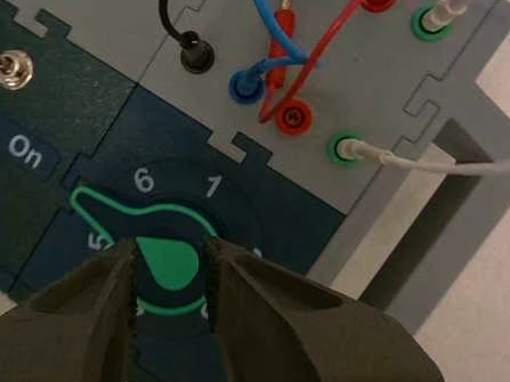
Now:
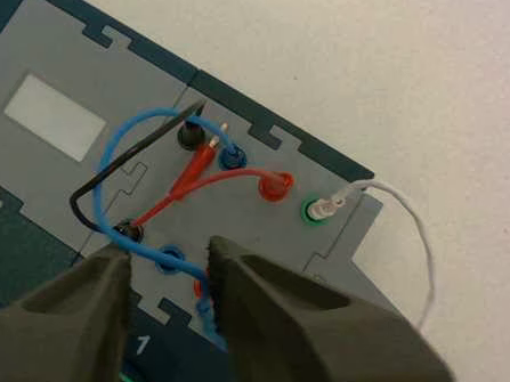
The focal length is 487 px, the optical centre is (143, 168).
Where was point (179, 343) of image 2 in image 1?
[256, 186]
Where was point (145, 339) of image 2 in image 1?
[216, 179]
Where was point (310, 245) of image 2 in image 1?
[423, 67]
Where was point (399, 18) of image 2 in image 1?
out of view
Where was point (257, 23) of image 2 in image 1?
out of view
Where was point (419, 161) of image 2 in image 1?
out of view
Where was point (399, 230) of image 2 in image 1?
out of view
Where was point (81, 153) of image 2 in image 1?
out of view
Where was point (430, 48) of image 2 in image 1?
out of view
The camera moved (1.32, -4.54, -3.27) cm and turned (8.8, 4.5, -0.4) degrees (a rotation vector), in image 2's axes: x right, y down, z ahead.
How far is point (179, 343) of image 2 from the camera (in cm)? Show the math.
Same point in image 1: (256, 186)
Lens distortion: small
Without the rotation = (256, 186) rotated by (-8.8, -4.5, 0.4) degrees = (217, 262)
Disparity in y = 262 - 343 = -81 px
Pixels from centre = 262 - 168 = 94 px
Depth = (focal length × move down - pixels from centre × move ahead) / disparity = (487 × (-4.54) - 94 × (-3.27)) / (-81) = (-2210.98 - (-307.38)) / (-81) = -1903.6 / (-81) = 23.5 cm
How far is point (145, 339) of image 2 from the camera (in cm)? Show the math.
Same point in image 1: (216, 179)
Lens distortion: small
Without the rotation = (216, 179) rotated by (-8.8, -4.5, 0.4) degrees = (178, 255)
Disparity in y = 255 - 339 = -84 px
Pixels from centre = 255 - 168 = 87 px
Depth = (focal length × move down - pixels from centre × move ahead) / disparity = (487 × (-4.54) - 87 × (-3.27)) / (-84) = (-2210.98 - (-284.49)) / (-84) = -1926.49 / (-84) = 22.9 cm
